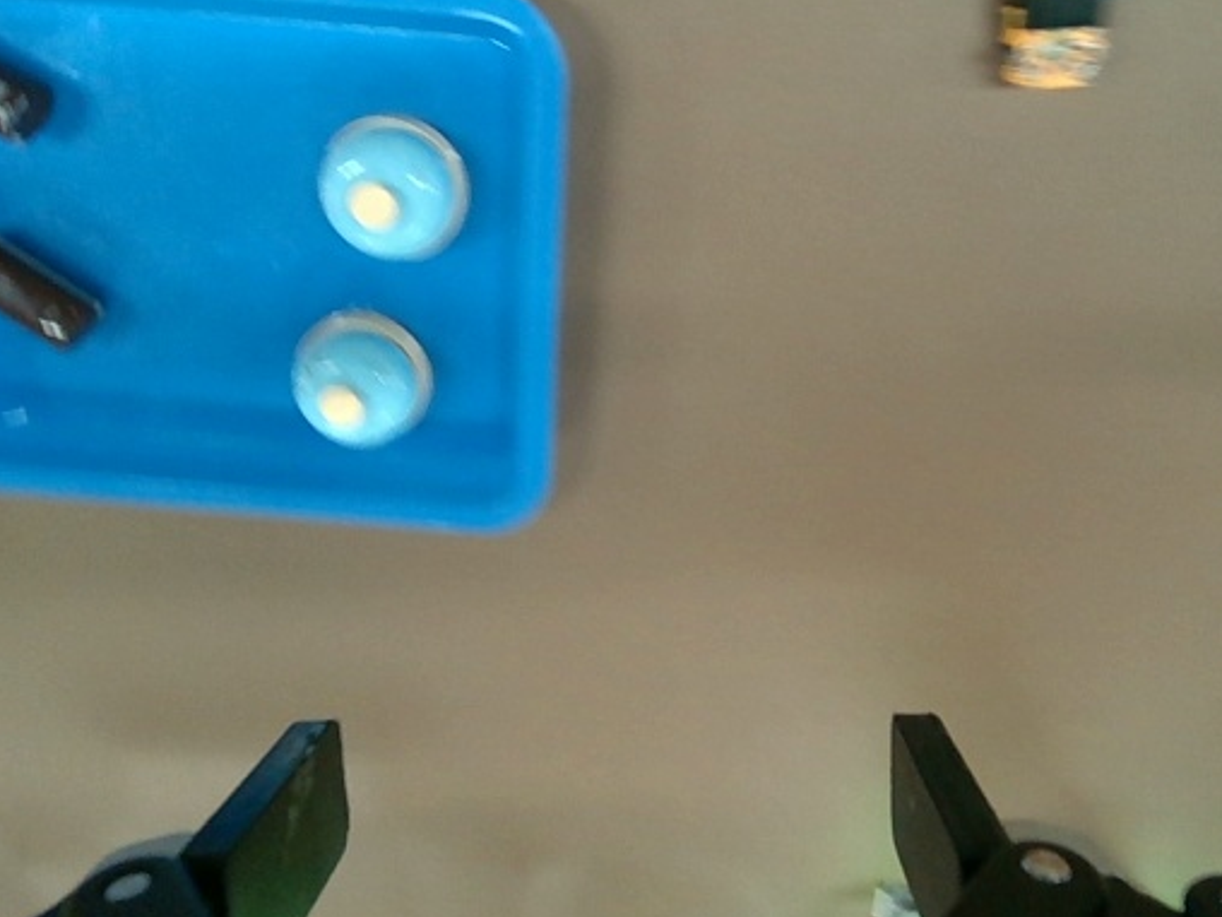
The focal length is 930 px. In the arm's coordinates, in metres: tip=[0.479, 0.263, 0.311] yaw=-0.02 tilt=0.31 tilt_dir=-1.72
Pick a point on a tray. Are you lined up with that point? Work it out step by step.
Tray: at (244, 463)
Spot straight below the gripper: (676, 254)
Error right in the picture ≈ -0.229 m
Error up in the picture ≈ -0.110 m
Picture right, in the arm's axes = (cos(yaw), sin(yaw)) = (cos(-0.02), sin(-0.02)) = (1.000, -0.020)
Picture up, in the arm's axes = (-sin(yaw), cos(yaw)) = (0.020, 1.000)
Move = error right × picture right + error up × picture up = -0.229 × (1.000, -0.020) + (-0.110) × (0.020, 1.000) = (-0.231, -0.105) m
New position = tip + move = (0.479, 0.263) + (-0.231, -0.105) = (0.248, 0.158) m
Distance to move = √((-0.231)² + (-0.105)²) = 0.254 m
Lined up (within 0.02 m)? 0.254 ≥ 0.02, so no
